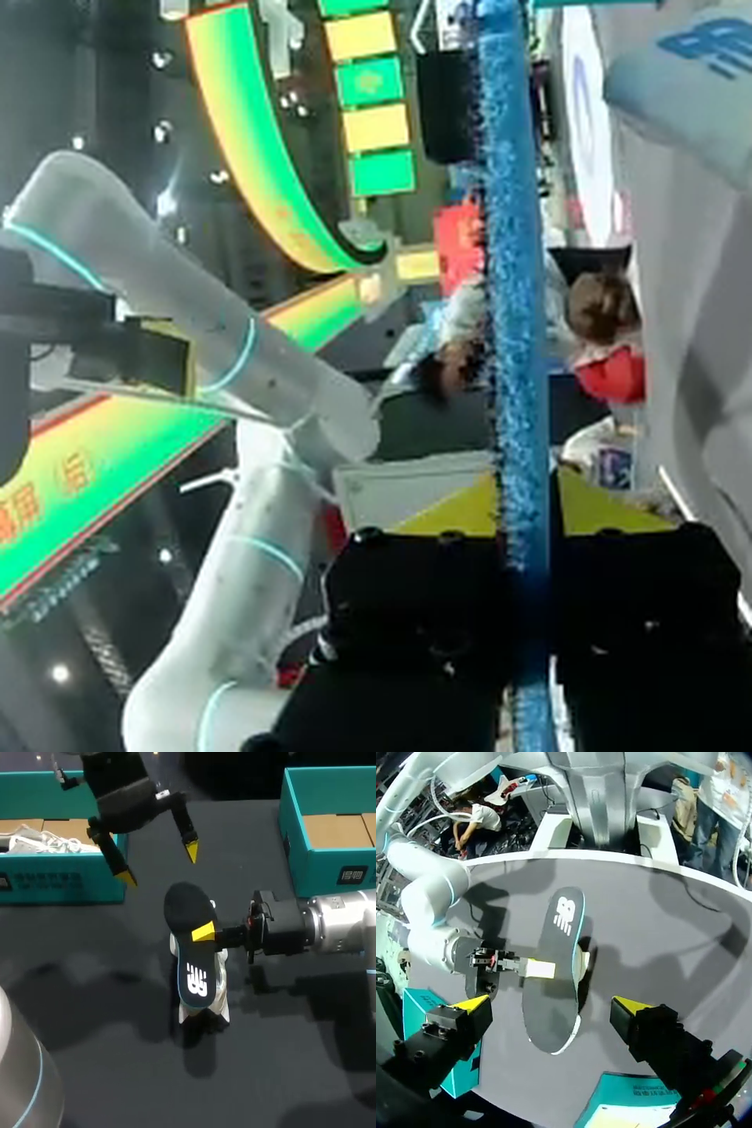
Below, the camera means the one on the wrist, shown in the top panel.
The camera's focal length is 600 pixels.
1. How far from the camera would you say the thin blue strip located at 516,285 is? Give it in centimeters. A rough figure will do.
Maybe 8 cm.
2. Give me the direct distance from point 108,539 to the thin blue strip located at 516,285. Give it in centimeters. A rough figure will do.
The distance is about 679 cm.
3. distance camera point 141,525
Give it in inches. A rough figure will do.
Its depth is about 253 in.
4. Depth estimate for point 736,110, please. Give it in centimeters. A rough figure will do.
Approximately 6 cm.
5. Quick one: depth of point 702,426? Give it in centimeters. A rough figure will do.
I'd estimate 58 cm.
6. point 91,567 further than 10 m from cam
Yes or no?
No.
